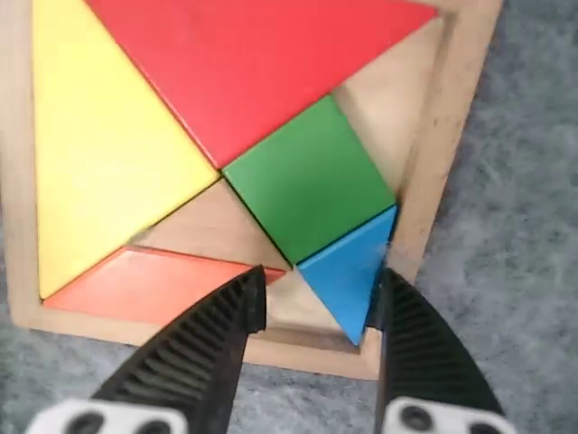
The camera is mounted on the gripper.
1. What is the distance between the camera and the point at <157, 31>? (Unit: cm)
11 centimeters
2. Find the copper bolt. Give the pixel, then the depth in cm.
I don't see the copper bolt anywhere in the frame.
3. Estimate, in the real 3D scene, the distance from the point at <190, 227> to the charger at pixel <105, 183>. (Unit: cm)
I don't see any charger in this image.
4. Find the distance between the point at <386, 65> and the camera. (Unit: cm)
11 centimeters
